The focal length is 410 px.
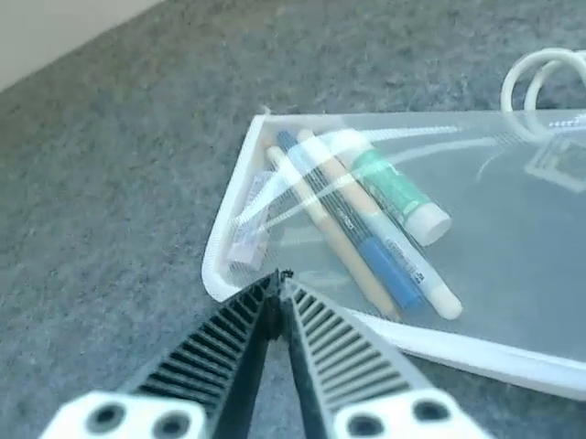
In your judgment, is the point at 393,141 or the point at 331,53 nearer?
the point at 393,141

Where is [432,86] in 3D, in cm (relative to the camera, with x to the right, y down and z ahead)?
(9.2, -8.9, 27.5)

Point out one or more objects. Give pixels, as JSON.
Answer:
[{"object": "clear pouch", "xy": [217, 261]}]

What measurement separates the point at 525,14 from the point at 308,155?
17.5cm

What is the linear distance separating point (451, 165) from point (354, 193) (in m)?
0.058

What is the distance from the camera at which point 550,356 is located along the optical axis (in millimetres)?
182

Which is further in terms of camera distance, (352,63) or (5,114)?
(5,114)

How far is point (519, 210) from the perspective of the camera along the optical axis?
0.715ft

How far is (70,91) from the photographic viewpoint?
1.359ft

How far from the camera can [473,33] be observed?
0.284 m

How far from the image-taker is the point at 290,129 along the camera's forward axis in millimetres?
294

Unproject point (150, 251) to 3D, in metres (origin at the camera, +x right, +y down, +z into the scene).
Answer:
(-0.098, 0.021, 0.284)

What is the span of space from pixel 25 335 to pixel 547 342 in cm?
31.6

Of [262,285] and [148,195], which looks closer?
[262,285]

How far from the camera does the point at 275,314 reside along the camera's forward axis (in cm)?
12.6

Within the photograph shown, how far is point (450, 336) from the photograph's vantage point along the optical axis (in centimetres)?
19.4

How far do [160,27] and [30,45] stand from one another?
145mm

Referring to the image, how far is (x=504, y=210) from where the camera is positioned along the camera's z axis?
22.0cm
